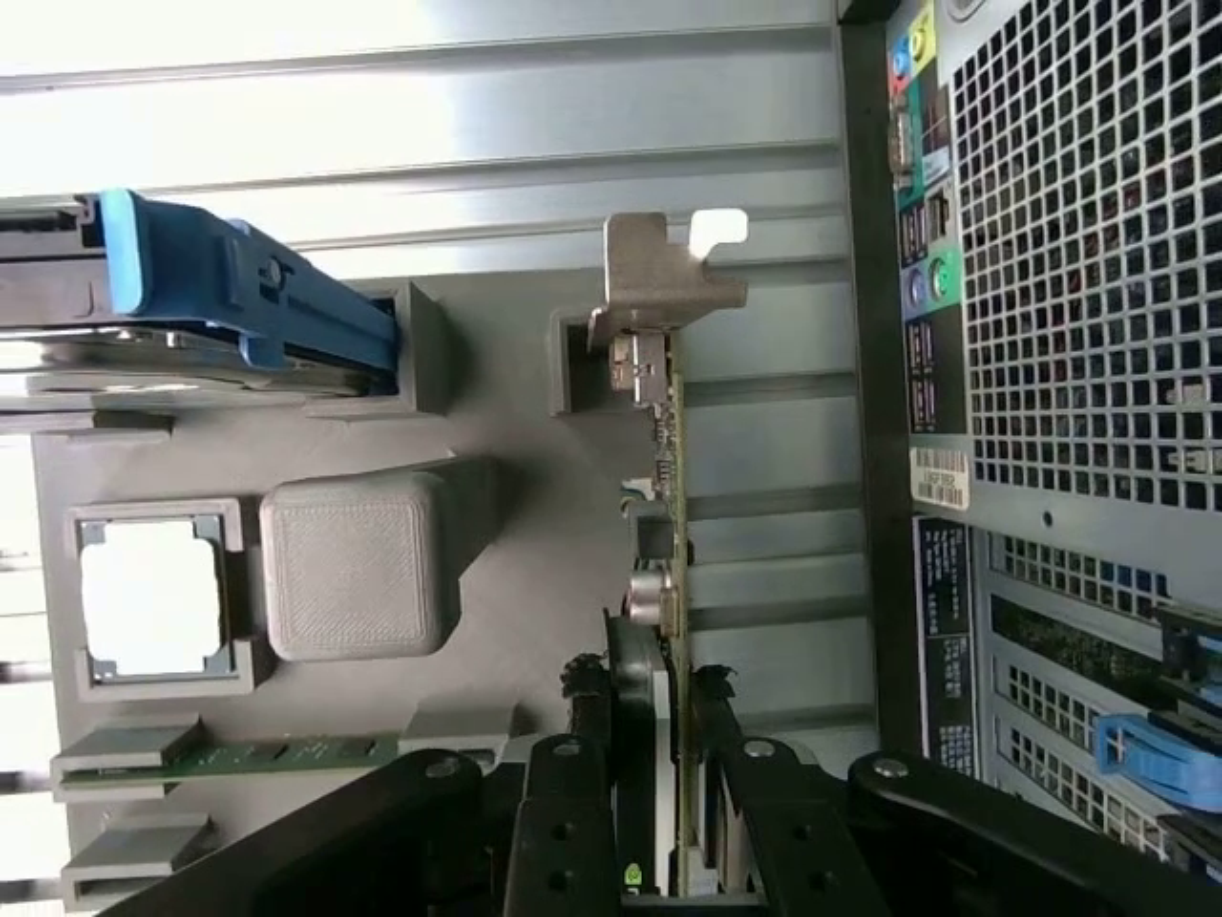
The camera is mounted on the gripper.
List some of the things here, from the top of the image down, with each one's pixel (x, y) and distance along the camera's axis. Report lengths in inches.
gray rounded box: [358, 566], 4.6 in
green RAM module: [289, 755], 9.7 in

